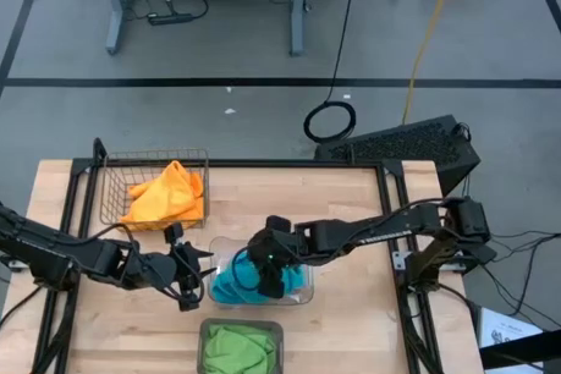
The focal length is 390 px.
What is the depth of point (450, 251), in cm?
76.3
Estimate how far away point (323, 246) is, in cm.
73.3
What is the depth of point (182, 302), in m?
0.79
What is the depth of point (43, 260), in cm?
87.8
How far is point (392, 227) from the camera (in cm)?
68.5
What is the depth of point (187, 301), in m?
0.78
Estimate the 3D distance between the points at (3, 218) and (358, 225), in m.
0.63
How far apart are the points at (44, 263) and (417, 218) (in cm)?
77.9
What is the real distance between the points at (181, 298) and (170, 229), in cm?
14.5
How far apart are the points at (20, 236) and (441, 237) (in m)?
0.73
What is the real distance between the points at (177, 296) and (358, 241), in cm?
37.7
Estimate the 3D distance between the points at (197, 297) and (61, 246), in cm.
27.6
